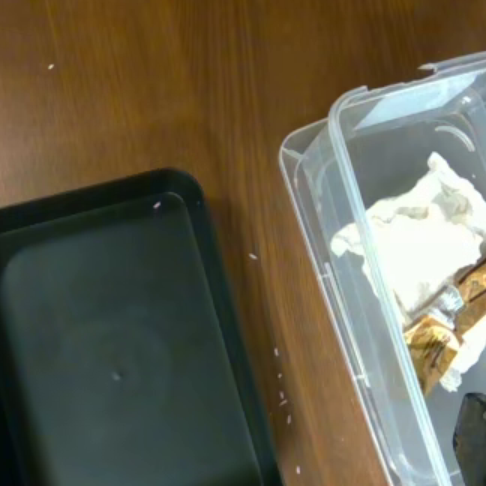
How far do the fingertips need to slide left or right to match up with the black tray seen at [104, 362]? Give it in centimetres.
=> 9.0 centimetres to the left.
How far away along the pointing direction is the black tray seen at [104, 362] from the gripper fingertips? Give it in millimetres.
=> 219 millimetres.
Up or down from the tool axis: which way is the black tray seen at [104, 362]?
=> Down.
